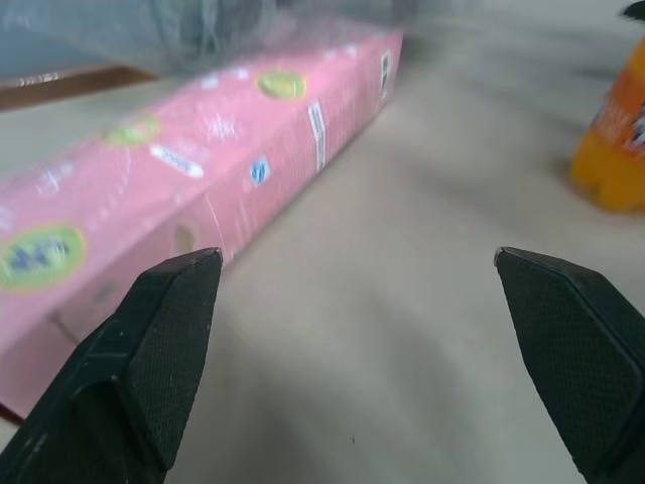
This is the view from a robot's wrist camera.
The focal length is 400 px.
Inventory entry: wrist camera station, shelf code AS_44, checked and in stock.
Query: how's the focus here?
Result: soft, blurry background
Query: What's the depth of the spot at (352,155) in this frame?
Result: Roughly 22 cm.
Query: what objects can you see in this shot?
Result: long pink box, orange bottle, clear plastic, black gripper fingers
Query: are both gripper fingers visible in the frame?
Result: Yes, one shows on each side at the bottom.
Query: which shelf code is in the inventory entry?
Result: AS_44
